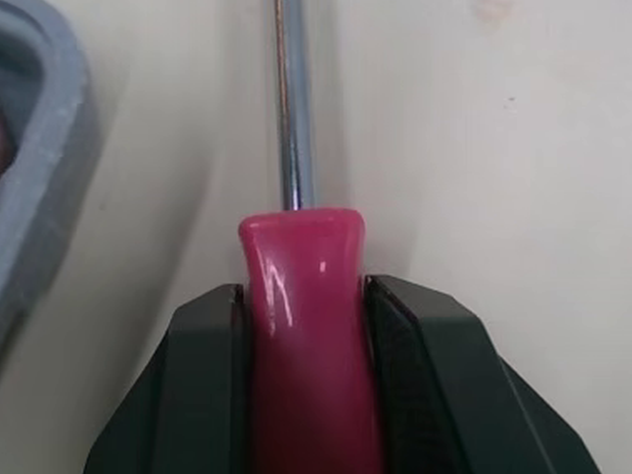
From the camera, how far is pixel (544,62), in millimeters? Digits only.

117

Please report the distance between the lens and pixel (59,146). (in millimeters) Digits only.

86

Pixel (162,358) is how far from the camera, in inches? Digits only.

2.9

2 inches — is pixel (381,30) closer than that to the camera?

No

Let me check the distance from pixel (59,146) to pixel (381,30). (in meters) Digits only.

0.059

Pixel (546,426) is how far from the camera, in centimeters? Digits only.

6.8

